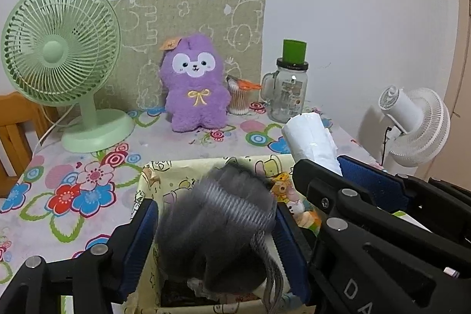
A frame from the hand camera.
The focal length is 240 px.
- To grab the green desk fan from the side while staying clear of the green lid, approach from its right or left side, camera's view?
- left
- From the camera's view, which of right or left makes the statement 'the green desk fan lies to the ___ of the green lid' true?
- left
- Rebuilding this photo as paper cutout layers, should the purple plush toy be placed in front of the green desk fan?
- no
